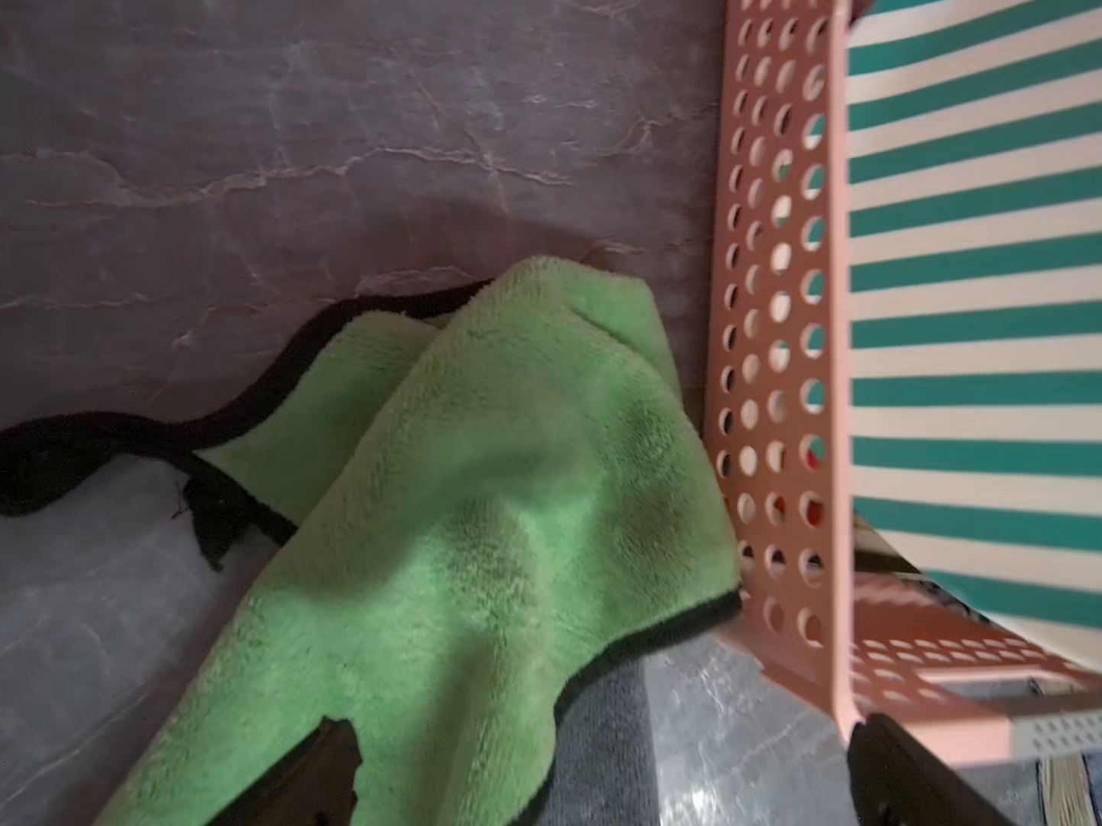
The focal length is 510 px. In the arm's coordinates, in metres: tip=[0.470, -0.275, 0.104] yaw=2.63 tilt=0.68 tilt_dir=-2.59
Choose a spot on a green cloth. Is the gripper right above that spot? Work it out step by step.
Green cloth: at (485, 466)
Going straight down, the gripper lands at: (532, 661)
Offset right in the image ≈ -0.015 m
Offset up in the image ≈ 0.053 m
Image right, in the arm's axes = (cos(yaw), sin(yaw)) = (cos(2.63), sin(2.63)) = (-0.872, 0.490)
Image up, in the arm's axes = (-sin(yaw), cos(yaw)) = (-0.490, -0.872)
Move = offset right × image right + offset up × image up = -0.015 × (-0.872, 0.490) + 0.053 × (-0.490, -0.872) = (-0.013, -0.054) m
Goal = tip + move = (0.470, -0.275) + (-0.013, -0.054) = (0.457, -0.329) m
Length of the move = √((-0.013)² + (-0.054)²) = 0.056 m
Lined up (within 0.02 m)? 0.056 ≥ 0.02, so no
